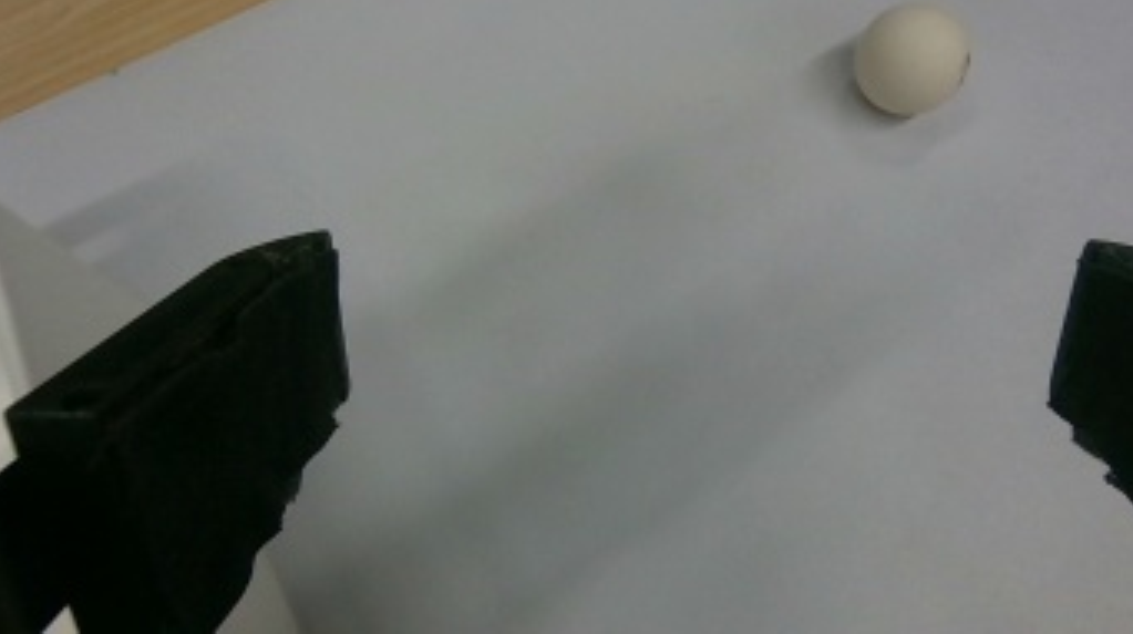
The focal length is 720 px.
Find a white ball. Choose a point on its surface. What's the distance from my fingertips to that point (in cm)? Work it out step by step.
Where the fingertips would meet: pixel (692, 283), depth ≈ 11.4 cm
White ball: pixel (912, 44), depth ≈ 24.9 cm
Forward = object depth - fingertip depth = 24.9 - 11.4 = 13.5 cm
Right of the fingertips ≈ 8.8 cm
Down from the fingertips ≈ -7.4 cm
Distance = sqrt(forward^2 + right^2 + down^2) = sqrt(13.5^2 + 8.8^2 + (-7.4)^2) = 17.7 cm
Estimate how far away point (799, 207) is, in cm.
26.2
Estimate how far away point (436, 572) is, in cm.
20.8
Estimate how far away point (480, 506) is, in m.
0.216
